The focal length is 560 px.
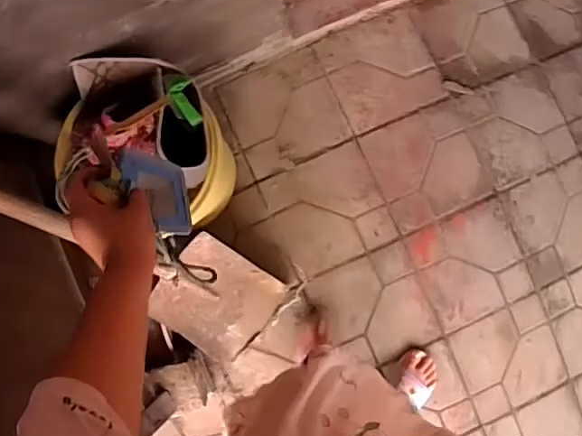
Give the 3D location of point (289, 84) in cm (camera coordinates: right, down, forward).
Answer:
(-0.3, -29.7, 121.0)

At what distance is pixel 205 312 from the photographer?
1.136m

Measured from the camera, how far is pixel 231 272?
1128mm

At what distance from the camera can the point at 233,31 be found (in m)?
0.972

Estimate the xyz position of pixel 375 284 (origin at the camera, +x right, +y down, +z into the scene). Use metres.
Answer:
(0.180, 0.142, 1.174)

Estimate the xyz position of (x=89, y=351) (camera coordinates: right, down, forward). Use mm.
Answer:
(-178, 117, 457)

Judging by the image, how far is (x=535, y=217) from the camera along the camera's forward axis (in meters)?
1.165

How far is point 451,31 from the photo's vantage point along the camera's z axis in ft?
3.856

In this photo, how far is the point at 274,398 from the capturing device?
2.193 feet

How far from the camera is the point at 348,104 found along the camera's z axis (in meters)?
1.199

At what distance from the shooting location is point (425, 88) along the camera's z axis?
3.914 ft

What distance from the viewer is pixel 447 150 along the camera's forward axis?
3.862ft

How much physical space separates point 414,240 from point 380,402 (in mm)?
523
